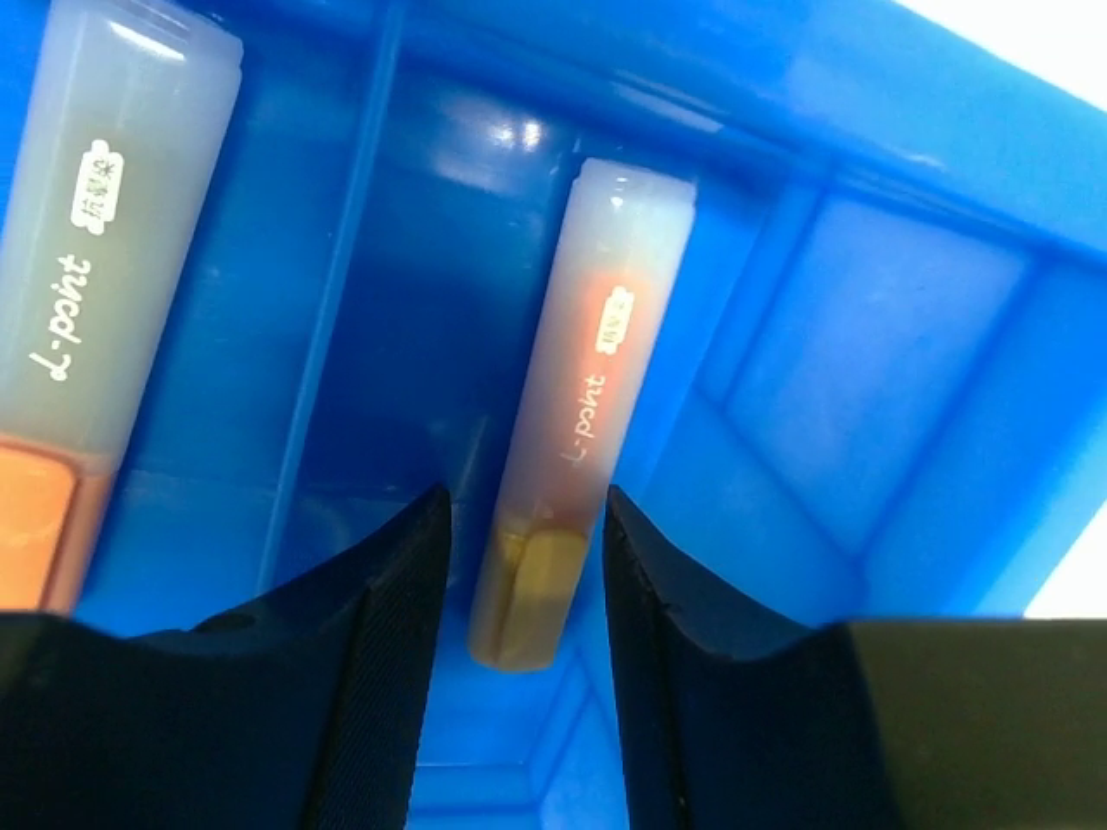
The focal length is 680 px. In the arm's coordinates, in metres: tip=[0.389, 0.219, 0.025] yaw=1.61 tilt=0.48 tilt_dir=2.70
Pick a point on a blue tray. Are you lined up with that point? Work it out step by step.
Blue tray: pixel (870, 436)
Where the gripper would land: (525, 500)
Offset right in the image ≈ 0.050 m
Offset up in the image ≈ 0.030 m
Image right, in the arm's axes = (cos(yaw), sin(yaw)) = (cos(1.61), sin(1.61)) = (-0.039, 0.999)
Image up, in the arm's axes = (-sin(yaw), cos(yaw)) = (-0.999, -0.039)
Move = offset right × image right + offset up × image up = 0.050 × (-0.039, 0.999) + 0.030 × (-0.999, -0.039) = (-0.032, 0.049) m
New position = tip + move = (0.389, 0.219) + (-0.032, 0.049) = (0.357, 0.268) m
Distance to move = √((-0.032)² + 0.049²) = 0.059 m
Lined up (within 0.02 m)? 0.059 ≥ 0.02, so no
